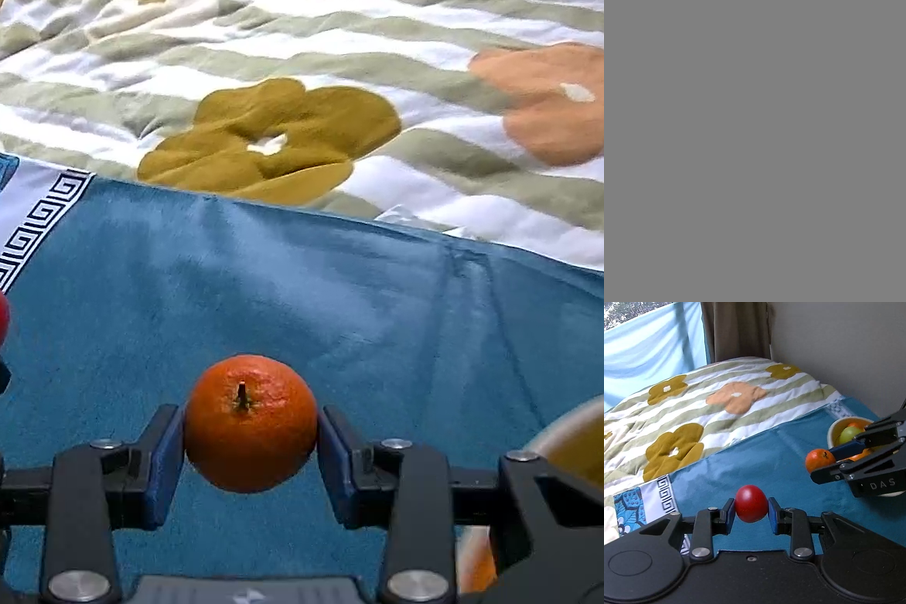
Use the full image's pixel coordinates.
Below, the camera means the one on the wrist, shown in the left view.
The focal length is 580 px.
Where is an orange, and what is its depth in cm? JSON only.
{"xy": [250, 423], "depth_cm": 12.5}
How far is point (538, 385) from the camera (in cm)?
22.9
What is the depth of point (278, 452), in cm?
12.5
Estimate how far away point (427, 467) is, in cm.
8.8
